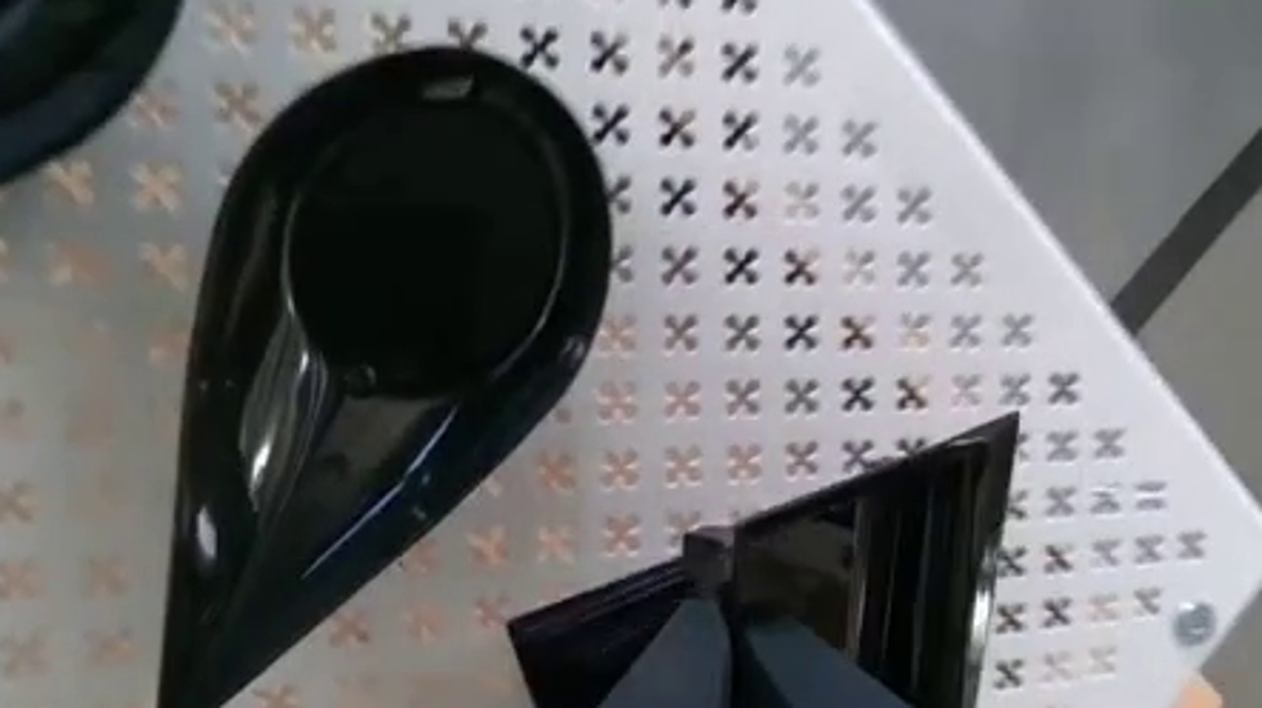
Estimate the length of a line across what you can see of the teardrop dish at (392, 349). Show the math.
Actual size ≈ 4.5 cm
Opposite edges: (204, 274), (446, 516)
Size in pixels = √((446 - 204)² + (516 - 274)²) = 342 px
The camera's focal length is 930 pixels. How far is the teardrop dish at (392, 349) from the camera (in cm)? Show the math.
Depth = focal length · actual size / size in pixels = 930 · 4.5 / 342 = 12.2 cm
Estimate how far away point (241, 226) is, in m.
0.121
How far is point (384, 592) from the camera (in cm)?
14.9
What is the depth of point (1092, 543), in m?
0.187
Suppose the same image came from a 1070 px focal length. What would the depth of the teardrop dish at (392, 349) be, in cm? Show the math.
Depth = focal length · actual size / size in pixels = 1070 · 4.5 / 342 = 14.1 cm
